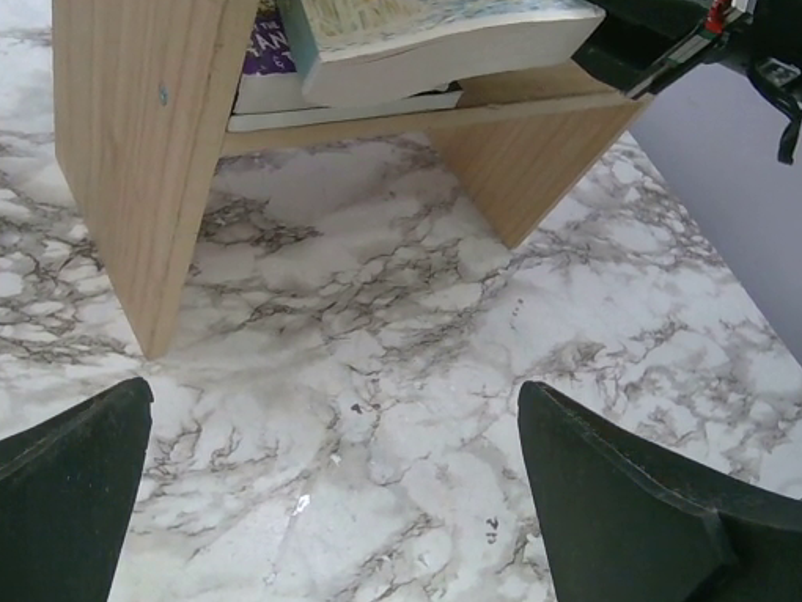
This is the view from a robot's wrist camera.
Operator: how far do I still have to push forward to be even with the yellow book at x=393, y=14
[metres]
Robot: about 0.179 metres
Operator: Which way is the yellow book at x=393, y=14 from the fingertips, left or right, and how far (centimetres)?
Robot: right 2.0 centimetres
